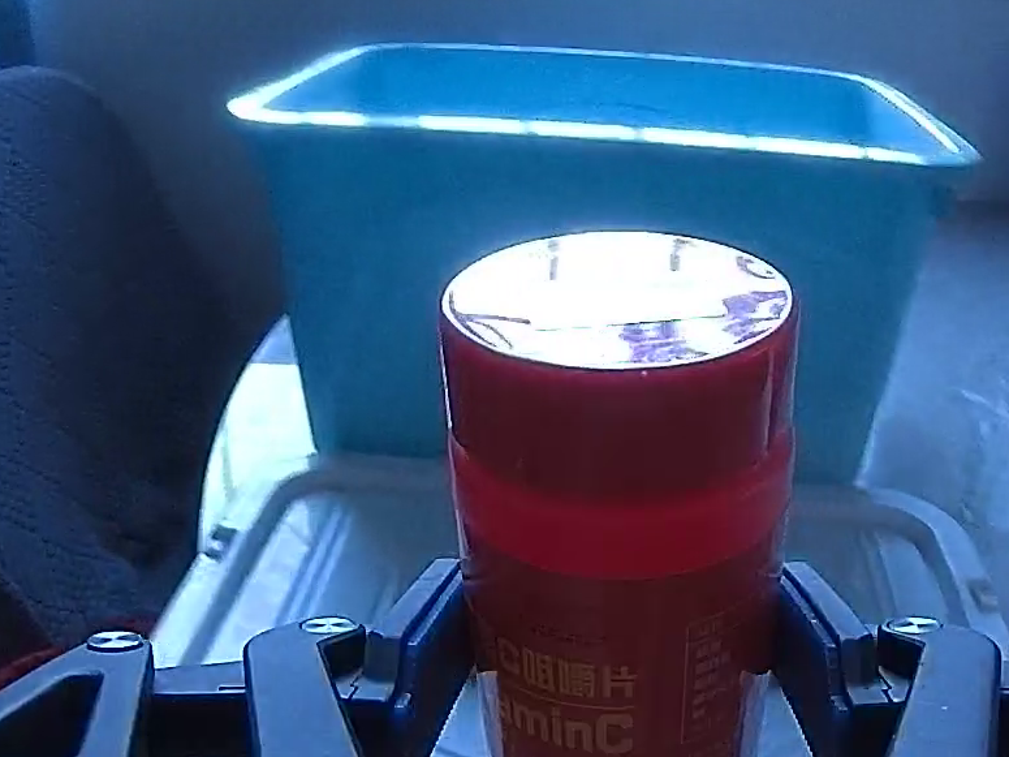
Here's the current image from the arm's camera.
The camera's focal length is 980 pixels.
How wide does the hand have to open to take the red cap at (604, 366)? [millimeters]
about 38 mm
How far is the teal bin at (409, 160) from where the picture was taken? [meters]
about 0.368 m
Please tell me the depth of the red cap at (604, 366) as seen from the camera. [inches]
about 3.9 in
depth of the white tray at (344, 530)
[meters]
about 0.391 m
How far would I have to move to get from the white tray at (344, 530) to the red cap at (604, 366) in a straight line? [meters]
about 0.324 m
